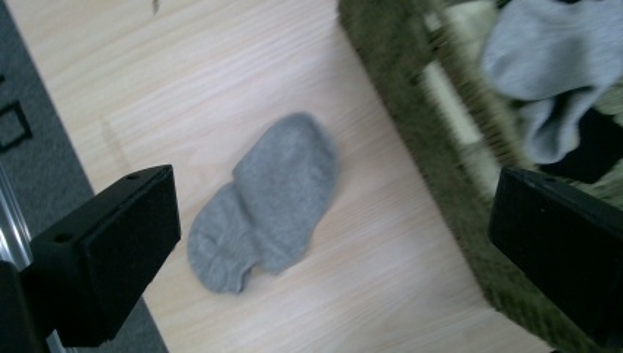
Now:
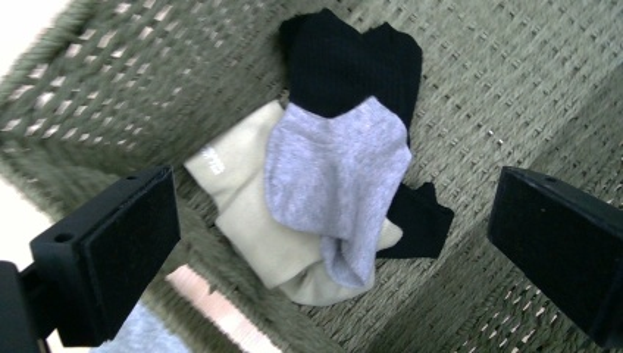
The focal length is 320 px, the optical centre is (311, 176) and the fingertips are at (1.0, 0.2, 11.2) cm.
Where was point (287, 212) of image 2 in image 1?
[501, 76]
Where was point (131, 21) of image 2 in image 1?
out of view
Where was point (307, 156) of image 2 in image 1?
[533, 36]
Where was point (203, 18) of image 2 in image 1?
out of view
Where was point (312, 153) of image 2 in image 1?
[539, 34]
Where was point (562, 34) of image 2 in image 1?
out of view
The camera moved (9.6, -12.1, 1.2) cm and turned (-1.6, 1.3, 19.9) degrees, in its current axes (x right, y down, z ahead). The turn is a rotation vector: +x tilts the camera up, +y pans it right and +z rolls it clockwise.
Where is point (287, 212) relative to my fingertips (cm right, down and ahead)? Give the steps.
In image 1: (501, 76)
Lens distortion: small
Corrected for the turn = (501, 76) rotated by (1.6, -1.3, -19.9) degrees = (447, 10)
Parallax in y = 10 − 212 = -202 px
Pixels from centre = 10 − 176 = -166 px
Depth = (focal length × move down − pixels from centre × move ahead) ÷ parallax = (320 × (-12.1) − (-166) × 1.2) ÷ (-202) = (-3872 − (-199.2)) ÷ (-202) = -3672.8 ÷ (-202) = 18.2 cm
Right of the camera = (x − centre x) × depth ÷ focal length = (287 − 311) × 18.2 ÷ 320 = -1.4 cm
Down from the camera = (y − centre y) × depth ÷ focal length = (212 − 176) × 18.2 ÷ 320 = 2.0 cm
From the fingertips = (right, down, depth) − fingertips = (-1.4, 2.0, 18.2) − (1.0, 0.2, 11.2) = (-2.4, 1.8, 7.0) cm
Would closing now pinch that exact spot? no
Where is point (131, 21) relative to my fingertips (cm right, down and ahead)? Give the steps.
In image 1: out of view, so can't triangulate
Estimated depth ≈ 14.2 cm
Right of the camera ≈ -8.1 cm
Down from the camera ≈ -7.0 cm
From the fingertips = (right, down, depth) − fingertips = (-8.1, -7.0, 14.2) − (1.0, 0.2, 11.2) = (-9.1, -7.2, 3.0) cm
Would closing now pinch that exact spot? no
